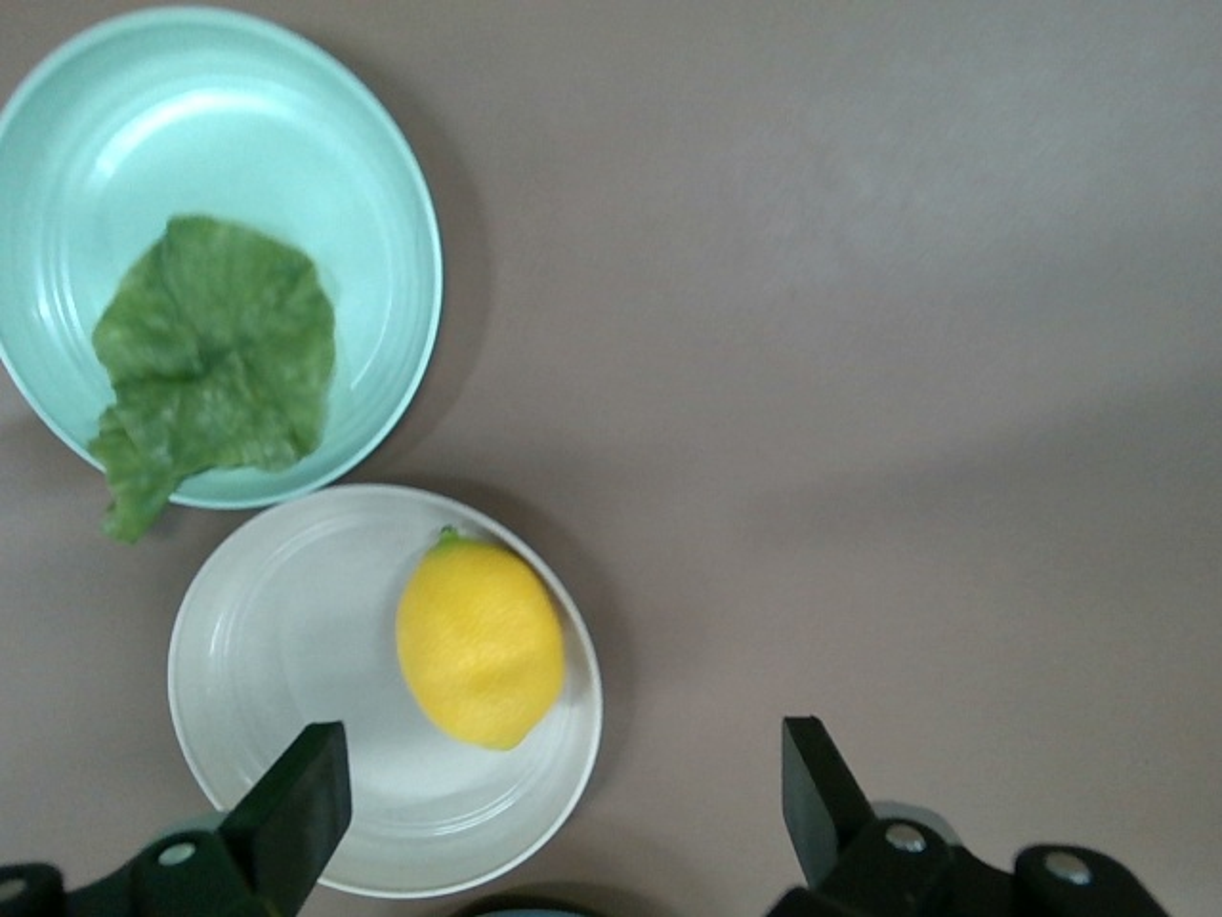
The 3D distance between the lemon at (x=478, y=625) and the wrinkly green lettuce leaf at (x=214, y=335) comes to seven inches.
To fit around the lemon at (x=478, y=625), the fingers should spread three inches.
